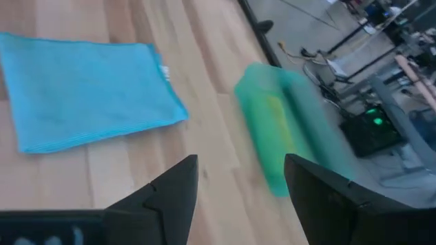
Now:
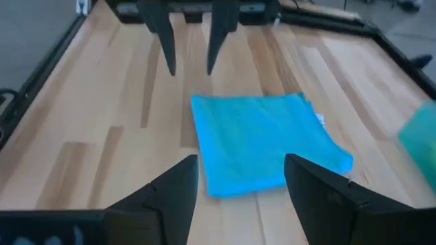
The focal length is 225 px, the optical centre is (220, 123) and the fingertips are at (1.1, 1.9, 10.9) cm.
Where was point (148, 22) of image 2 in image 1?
out of view
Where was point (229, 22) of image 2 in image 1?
out of view
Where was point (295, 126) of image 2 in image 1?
[137, 79]
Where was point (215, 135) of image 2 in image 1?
[32, 86]
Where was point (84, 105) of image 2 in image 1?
out of view
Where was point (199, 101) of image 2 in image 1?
[9, 41]
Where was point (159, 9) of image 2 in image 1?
out of view
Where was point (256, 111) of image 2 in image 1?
[92, 59]
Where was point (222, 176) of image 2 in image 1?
[38, 131]
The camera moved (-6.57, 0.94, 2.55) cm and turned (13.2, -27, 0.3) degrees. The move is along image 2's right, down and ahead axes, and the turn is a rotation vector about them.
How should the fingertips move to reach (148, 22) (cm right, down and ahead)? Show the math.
In image 1: out of view, so can't triangulate
Estimated depth: about 24.6 cm
Right of the camera: about -7.9 cm
Down from the camera: about -11.2 cm
Offset = (right, down, depth) - fingertips = (-7.9, -11.2, 24.6) - (1.1, 1.9, 10.9) = (-9.0, -13.1, 13.7) cm
Between the fingers? no
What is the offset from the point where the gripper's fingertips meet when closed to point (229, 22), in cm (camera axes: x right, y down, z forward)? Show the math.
In image 1: out of view, so can't triangulate
Estimated depth: about 24.4 cm
Right of the camera = (x - centre x) * depth / focal length = (229 - 220) * 24.4 / 225 = 1.0 cm
Down from the camera = (y - centre y) * depth / focal length = (22 - 123) * 24.4 / 225 = -11.0 cm
Offset = (right, down, depth) - fingertips = (1.0, -11.0, 24.4) - (1.1, 1.9, 10.9) = (-0.1, -12.9, 13.5) cm
Between the fingers? no
